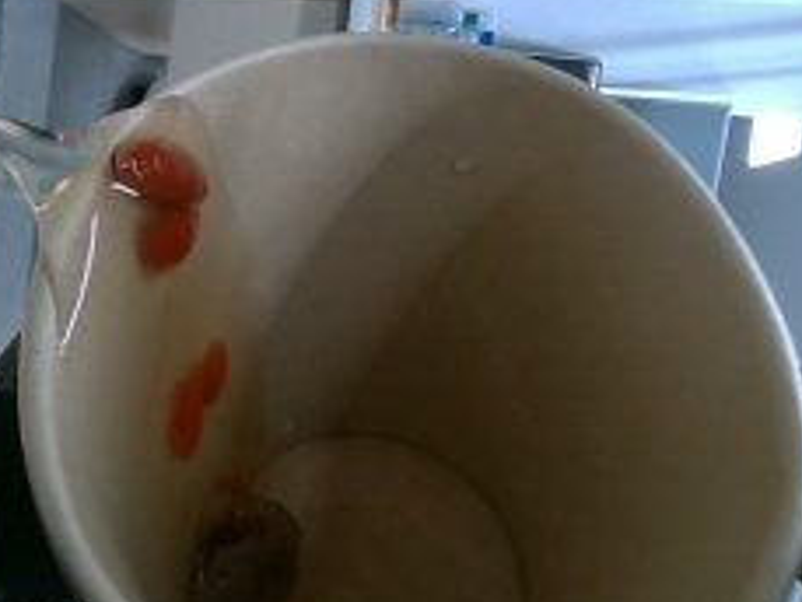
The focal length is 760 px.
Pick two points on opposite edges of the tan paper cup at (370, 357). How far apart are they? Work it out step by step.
Real span ≈ 7.5 cm
Edge pixels: (22, 354), (793, 361)
Span in the image = sqrt((793 - 22)^2 + (361 - 354)^2) = 771 px
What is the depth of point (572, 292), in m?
0.104
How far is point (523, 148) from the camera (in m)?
0.101
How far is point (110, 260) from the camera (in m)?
0.086
